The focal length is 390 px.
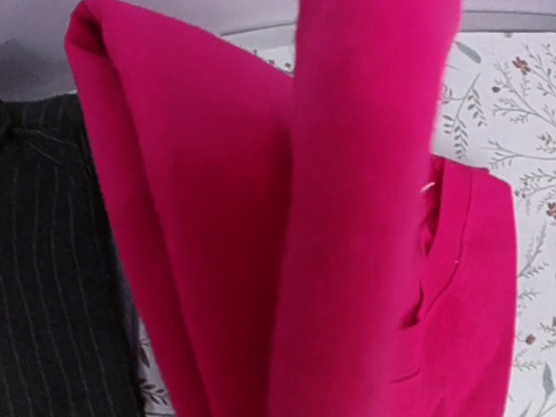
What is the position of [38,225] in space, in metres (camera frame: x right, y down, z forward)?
(-0.112, 0.008, 0.157)

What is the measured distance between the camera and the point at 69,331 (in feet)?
0.499

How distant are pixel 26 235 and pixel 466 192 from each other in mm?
251

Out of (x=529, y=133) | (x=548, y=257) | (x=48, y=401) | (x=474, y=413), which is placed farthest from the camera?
(x=529, y=133)

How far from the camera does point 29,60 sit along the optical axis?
0.212 m

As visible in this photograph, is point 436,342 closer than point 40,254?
No

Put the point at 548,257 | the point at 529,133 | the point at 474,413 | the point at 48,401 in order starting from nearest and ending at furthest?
the point at 48,401 < the point at 474,413 < the point at 548,257 < the point at 529,133

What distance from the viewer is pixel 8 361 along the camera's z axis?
145 mm

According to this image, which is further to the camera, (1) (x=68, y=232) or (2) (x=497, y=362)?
(2) (x=497, y=362)

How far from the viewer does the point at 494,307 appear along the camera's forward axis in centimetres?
21.5

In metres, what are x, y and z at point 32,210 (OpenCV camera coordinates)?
(-0.116, 0.001, 0.157)

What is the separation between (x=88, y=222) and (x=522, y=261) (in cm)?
26.8

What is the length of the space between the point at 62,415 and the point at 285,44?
0.256 meters

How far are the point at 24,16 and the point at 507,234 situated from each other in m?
0.336

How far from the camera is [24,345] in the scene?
148 millimetres

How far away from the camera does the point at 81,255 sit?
0.160 m

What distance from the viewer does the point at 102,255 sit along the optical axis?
166mm

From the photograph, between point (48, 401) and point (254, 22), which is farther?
point (254, 22)

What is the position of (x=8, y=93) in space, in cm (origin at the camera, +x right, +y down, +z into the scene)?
(-19.9, -8.6, 22.9)

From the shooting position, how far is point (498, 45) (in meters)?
0.271

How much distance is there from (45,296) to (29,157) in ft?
0.225

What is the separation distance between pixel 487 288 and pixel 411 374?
0.244 ft

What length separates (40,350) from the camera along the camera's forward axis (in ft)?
0.487
